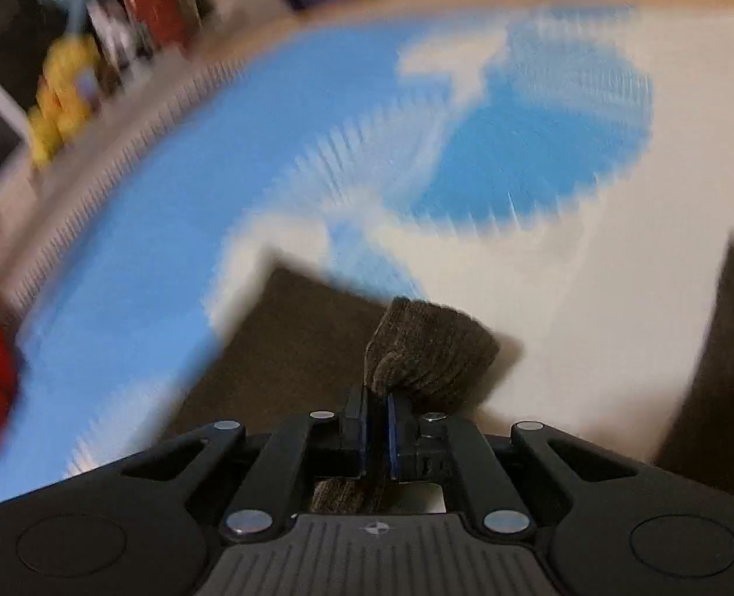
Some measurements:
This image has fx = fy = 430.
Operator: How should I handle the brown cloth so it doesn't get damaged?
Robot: Hold it gently and avoid yanking it
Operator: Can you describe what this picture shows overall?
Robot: A black gripper at the bottom of the view is pinching a piece of dark brown, ribbed fabric. Beneath it is a surface with a blue and cream pattern, and more dark fabric is visible at the right edge. The background is blurry, with something yellow at the upper left.
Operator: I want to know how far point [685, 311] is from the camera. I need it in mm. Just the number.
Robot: 170
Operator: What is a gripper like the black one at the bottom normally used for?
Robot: Grasping and holding objects
